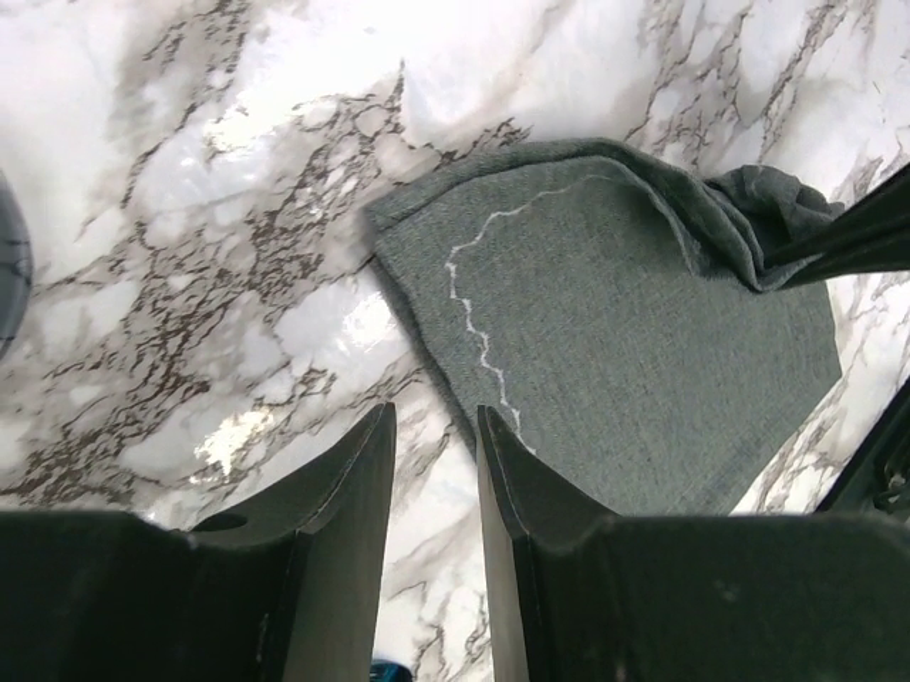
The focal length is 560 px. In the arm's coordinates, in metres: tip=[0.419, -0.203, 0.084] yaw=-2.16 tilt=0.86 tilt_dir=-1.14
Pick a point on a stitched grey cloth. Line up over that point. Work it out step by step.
Stitched grey cloth: pixel (576, 283)
Going straight down, the gripper lands at: (351, 375)
Error right in the image ≈ 0.106 m
Error up in the image ≈ 0.030 m
Image right, in the arm's axes = (cos(yaw), sin(yaw)) = (cos(-2.16), sin(-2.16)) = (-0.556, -0.831)
Image up, in the arm's axes = (-sin(yaw), cos(yaw)) = (0.831, -0.556)
Move = error right × image right + error up × image up = 0.106 × (-0.556, -0.831) + 0.030 × (0.831, -0.556) = (-0.034, -0.105) m
Target = tip + move = (0.419, -0.203) + (-0.034, -0.105) = (0.385, -0.308) m
Length of the move = √((-0.034)² + (-0.105)²) = 0.110 m
Lined up before the move (within 0.02 m)? 0.110 ≥ 0.02, so no
